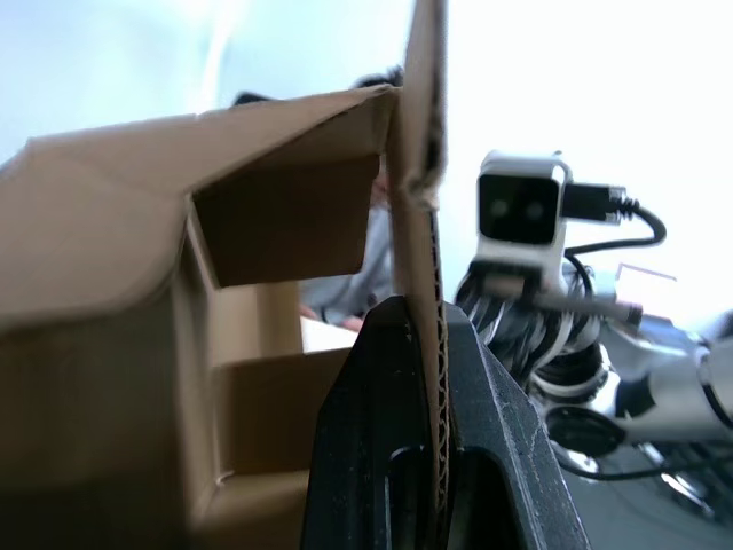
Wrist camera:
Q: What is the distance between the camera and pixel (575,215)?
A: Close to 214mm.
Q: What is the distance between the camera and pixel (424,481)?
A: Close to 61mm.
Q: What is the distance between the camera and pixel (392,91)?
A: Close to 75mm.
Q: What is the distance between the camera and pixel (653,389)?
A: Close to 335mm.
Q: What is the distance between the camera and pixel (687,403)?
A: Close to 315mm.
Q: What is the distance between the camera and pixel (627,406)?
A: Close to 348mm.
